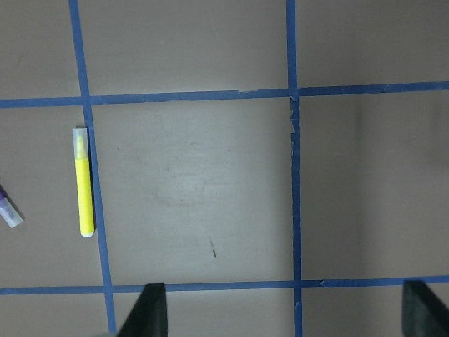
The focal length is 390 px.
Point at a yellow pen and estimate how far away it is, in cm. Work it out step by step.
Pixel: (83, 184)
Opposite edges: (80, 128), (88, 237)
Apparent size = √((88 − 80)² + (237 − 128)²) = 109 px
True size ≈ 13.2 cm
Distance = focal length × true size ÷ apparent size = 390 × 13.2 ÷ 109 = 47.2 cm
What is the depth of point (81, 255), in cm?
48.8
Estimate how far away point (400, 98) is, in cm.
44.4
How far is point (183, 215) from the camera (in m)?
0.475
